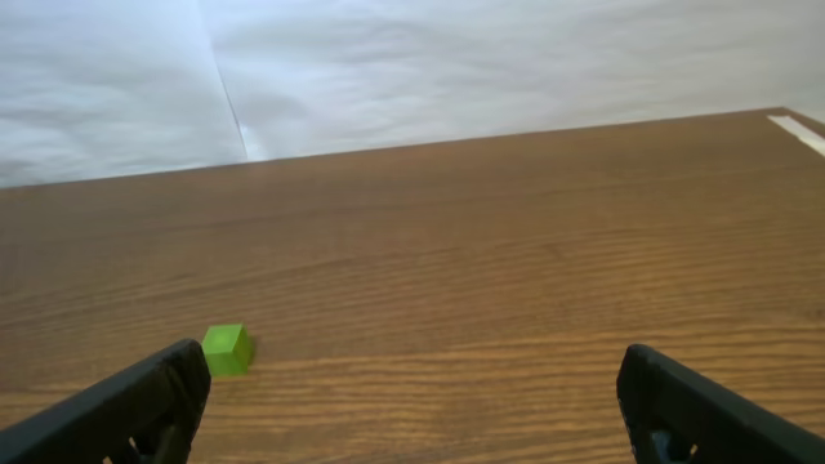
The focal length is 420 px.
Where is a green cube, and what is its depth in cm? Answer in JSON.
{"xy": [227, 346], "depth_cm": 29.7}
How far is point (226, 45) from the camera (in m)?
0.537
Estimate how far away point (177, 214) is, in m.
0.513
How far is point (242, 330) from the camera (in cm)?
31.2
